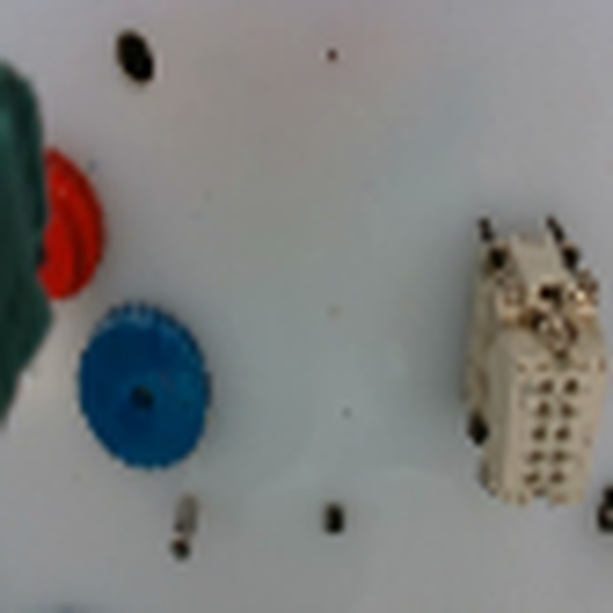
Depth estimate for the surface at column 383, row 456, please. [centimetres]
32.4 cm

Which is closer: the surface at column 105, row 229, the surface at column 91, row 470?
The surface at column 105, row 229

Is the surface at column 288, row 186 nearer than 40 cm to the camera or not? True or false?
True

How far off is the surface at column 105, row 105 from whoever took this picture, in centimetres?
26.2 cm

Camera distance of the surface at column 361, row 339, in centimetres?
30.1 cm

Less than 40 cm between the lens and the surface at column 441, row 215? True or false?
True

